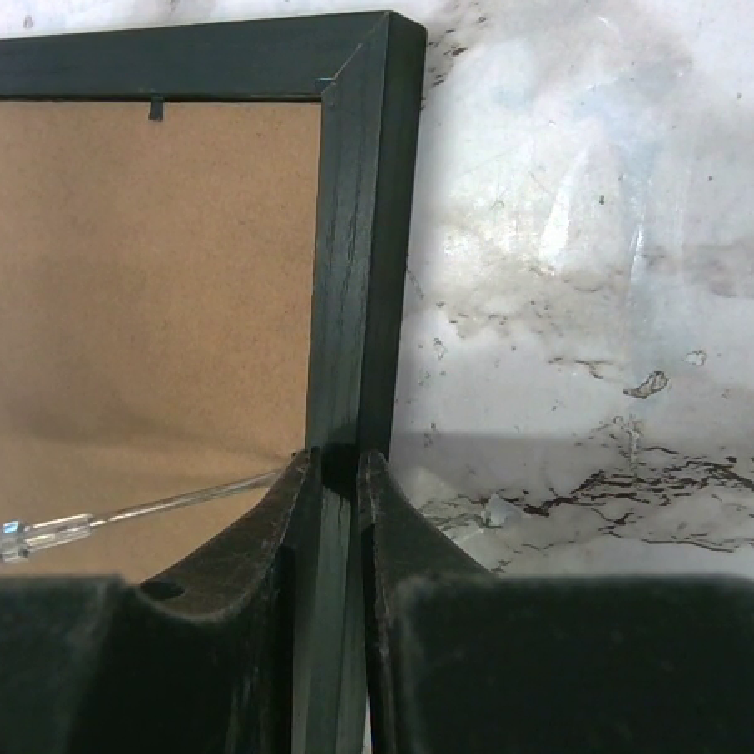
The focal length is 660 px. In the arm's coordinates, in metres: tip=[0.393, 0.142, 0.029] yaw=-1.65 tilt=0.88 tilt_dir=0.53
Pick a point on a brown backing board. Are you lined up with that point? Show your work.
Brown backing board: at (64, 275)
Where the gripper would land if it went straight down: (349, 460)
Offset right in the image ≈ -0.108 m
Offset up in the image ≈ 0.043 m
Image right, in the arm's axes = (cos(yaw), sin(yaw)) = (cos(-1.65), sin(-1.65)) = (-0.079, -0.997)
Image up, in the arm's axes = (-sin(yaw), cos(yaw)) = (0.997, -0.079)
Move = offset right × image right + offset up × image up = -0.108 × (-0.079, -0.997) + 0.043 × (0.997, -0.079) = (0.051, 0.104) m
Target = tip + move = (0.393, 0.142) + (0.051, 0.104) = (0.444, 0.246) m
Distance to move = √(0.051² + 0.104²) = 0.116 m
Lined up (within 0.02 m)? 0.116 ≥ 0.02, so no
